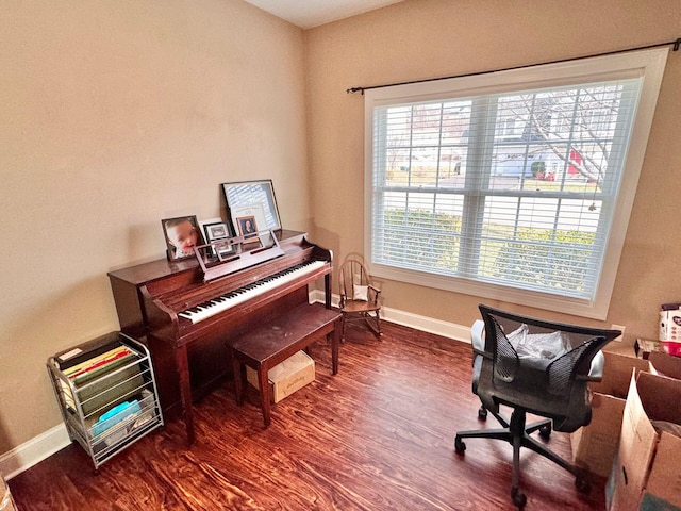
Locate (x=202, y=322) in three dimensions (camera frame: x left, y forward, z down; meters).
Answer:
(0.74, 1.76, 0.36)

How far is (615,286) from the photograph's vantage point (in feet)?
7.18

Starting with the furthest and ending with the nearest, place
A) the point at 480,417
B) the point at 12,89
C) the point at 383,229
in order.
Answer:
1. the point at 383,229
2. the point at 480,417
3. the point at 12,89

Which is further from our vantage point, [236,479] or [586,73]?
[586,73]

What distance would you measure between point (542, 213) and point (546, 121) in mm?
608

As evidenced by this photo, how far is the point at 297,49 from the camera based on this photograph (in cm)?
292

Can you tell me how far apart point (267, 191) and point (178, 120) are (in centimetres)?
86

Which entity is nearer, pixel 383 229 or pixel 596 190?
pixel 596 190

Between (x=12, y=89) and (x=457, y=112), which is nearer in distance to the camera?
(x=12, y=89)

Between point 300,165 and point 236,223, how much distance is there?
100 cm

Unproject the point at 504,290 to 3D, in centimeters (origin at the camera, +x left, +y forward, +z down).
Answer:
(-129, 257, 27)

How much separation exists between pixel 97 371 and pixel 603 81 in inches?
129

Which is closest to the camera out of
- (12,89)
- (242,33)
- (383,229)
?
(12,89)

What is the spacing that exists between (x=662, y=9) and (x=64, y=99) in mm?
3179

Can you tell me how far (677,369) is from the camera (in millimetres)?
1781

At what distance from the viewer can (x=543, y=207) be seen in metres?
2.30

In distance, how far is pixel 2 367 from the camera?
1.58 metres

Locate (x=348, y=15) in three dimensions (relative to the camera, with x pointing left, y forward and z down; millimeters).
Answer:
(-65, 2672, -1959)

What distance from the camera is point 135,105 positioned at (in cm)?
190

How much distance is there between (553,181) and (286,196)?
83.5 inches

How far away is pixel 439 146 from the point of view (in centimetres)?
258

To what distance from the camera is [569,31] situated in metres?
2.00

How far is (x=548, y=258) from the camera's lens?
93.0 inches
